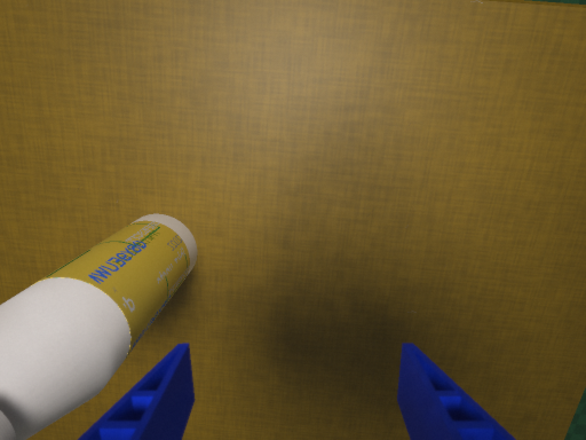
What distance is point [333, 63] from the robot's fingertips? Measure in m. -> 0.162 m
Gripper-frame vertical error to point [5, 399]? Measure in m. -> down: 0.015 m
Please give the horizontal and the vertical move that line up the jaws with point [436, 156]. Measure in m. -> right: 0.082 m / up: 0.041 m
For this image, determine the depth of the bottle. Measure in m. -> 0.123 m
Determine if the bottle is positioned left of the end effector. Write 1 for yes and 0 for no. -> 1
